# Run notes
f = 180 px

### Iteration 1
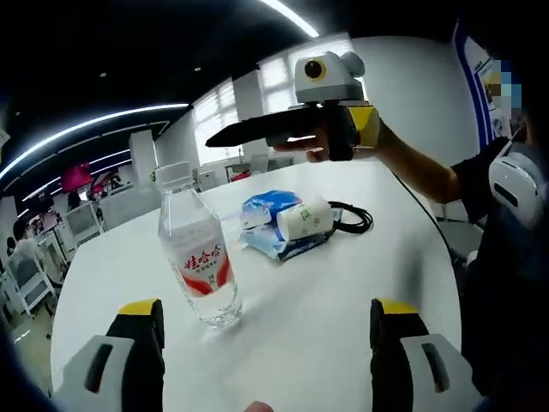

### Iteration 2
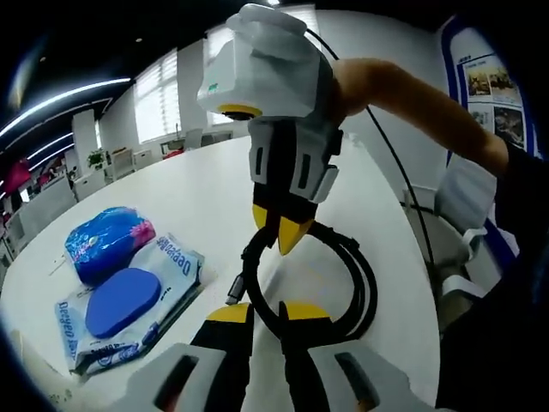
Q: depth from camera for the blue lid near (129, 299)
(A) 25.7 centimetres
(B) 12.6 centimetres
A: B
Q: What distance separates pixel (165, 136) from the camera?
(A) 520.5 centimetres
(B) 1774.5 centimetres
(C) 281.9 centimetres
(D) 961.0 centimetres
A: C
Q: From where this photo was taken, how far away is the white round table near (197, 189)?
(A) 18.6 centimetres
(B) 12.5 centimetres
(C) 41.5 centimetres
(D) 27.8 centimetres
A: C
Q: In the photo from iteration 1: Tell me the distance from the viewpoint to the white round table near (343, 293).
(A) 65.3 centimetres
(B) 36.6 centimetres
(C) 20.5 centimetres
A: C
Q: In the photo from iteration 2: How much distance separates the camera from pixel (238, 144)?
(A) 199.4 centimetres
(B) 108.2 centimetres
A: B
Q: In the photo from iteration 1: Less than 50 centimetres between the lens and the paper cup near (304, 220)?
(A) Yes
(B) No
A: A
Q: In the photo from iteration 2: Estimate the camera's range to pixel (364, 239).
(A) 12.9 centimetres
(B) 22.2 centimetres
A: B
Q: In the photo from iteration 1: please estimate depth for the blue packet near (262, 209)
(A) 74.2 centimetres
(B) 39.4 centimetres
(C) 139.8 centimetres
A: B
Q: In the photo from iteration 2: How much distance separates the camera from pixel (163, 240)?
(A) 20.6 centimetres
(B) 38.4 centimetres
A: A
